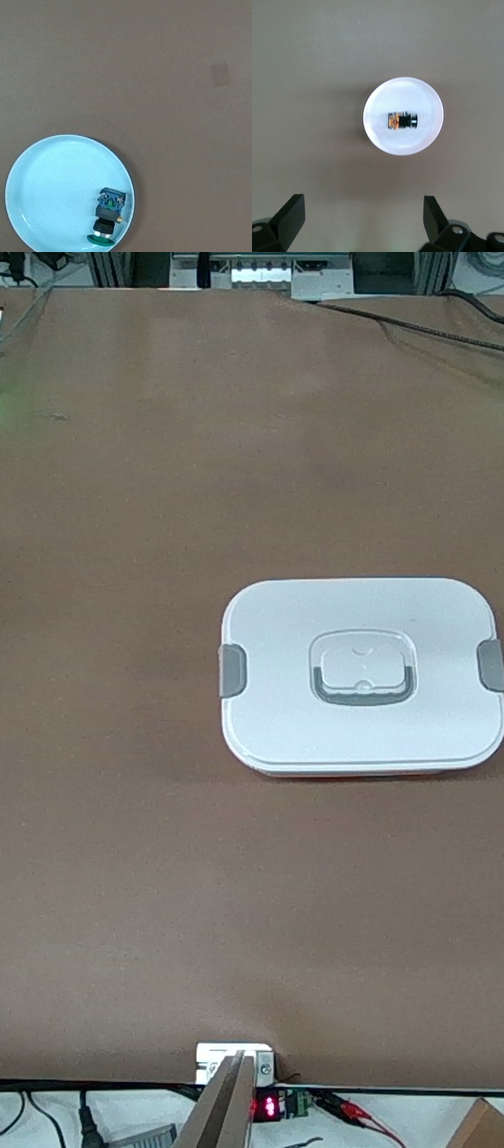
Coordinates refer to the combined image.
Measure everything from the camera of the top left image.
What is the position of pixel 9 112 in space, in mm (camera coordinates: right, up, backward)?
(-164, 17, -621)

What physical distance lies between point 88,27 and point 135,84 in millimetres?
101

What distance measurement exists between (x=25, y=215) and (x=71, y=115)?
0.16 meters

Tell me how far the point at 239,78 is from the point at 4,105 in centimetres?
33.9

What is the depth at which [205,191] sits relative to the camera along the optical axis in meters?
0.57

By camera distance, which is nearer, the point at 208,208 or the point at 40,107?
the point at 208,208

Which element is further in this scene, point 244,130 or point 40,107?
point 40,107

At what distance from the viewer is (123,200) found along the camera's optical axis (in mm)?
576

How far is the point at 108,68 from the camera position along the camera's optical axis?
59.7cm

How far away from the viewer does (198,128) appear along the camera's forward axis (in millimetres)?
576

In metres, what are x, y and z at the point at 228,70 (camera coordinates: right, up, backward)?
(0.144, 0.078, -0.568)

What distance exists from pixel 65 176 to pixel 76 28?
8.24 inches

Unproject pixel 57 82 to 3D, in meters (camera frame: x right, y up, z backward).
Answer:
(-0.094, 0.060, -0.609)

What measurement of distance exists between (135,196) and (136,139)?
0.270ft

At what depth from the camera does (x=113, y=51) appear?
1.952 ft

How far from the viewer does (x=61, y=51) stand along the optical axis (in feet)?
1.99

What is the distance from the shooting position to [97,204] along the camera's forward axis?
0.60 metres

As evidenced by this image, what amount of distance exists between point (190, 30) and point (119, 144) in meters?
0.19

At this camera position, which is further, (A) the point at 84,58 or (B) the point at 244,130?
(A) the point at 84,58

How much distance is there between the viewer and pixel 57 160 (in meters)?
0.61

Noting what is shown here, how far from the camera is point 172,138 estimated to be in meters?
0.58
